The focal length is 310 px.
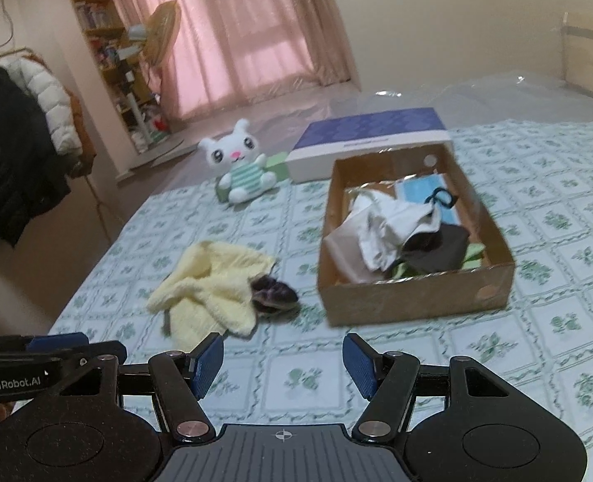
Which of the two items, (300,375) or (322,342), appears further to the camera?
(322,342)

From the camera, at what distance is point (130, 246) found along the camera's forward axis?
2.192 feet

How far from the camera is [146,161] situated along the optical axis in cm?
157.5

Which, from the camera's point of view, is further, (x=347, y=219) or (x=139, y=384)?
(x=347, y=219)

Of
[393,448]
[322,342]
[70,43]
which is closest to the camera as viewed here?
[393,448]

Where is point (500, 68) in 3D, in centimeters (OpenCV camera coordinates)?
(100.3, -86.7, 110.5)

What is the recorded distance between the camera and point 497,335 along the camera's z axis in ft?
0.851

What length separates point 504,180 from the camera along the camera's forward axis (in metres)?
0.462

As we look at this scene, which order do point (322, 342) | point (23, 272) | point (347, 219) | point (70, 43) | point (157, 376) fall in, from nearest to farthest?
point (157, 376)
point (322, 342)
point (347, 219)
point (23, 272)
point (70, 43)

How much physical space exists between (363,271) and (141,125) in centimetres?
172.8

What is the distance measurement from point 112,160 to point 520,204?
1919 mm

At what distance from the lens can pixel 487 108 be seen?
78.9 cm

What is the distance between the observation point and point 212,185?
32.44 inches

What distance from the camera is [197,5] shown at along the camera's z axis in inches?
64.38

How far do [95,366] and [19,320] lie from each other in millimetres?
1558

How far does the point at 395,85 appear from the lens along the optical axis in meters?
1.259

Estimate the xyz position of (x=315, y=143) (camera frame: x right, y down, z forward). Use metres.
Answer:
(0.046, -0.225, 0.688)

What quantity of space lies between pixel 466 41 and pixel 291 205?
127.9 centimetres

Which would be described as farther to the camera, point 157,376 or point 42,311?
point 42,311

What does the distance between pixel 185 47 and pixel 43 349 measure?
2.316 meters

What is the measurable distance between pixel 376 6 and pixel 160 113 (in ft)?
5.584

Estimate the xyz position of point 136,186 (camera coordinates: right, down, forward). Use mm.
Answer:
(-945, -338, 1653)

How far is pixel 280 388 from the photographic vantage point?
295 mm
